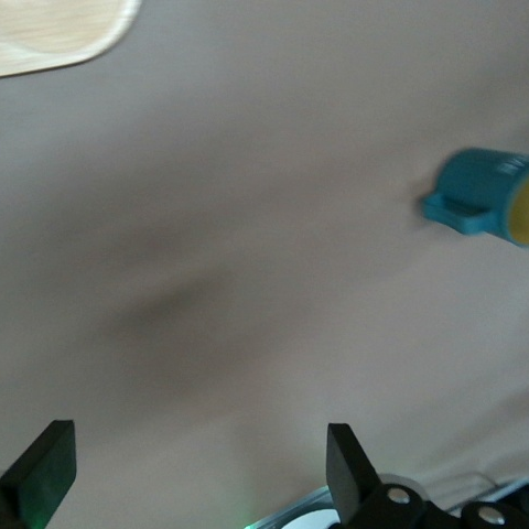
Q1. In the end effector's frame, what displacement reaches the cup at [508, 212]?
A1. 10.0 inches to the right, 3.7 inches up and 8.4 inches forward to get there.

